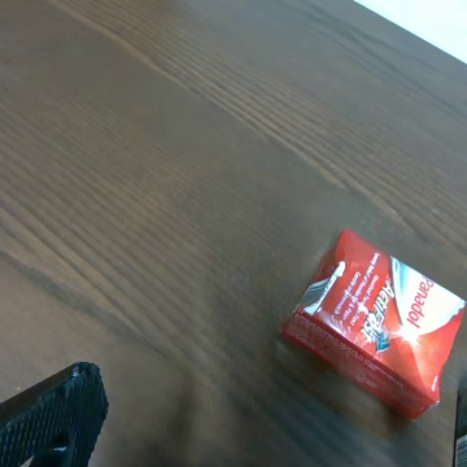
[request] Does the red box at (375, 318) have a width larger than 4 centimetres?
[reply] Yes
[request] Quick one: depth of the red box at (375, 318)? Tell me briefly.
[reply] In this image, the depth of the red box at (375, 318) is roughly 21.9 centimetres.
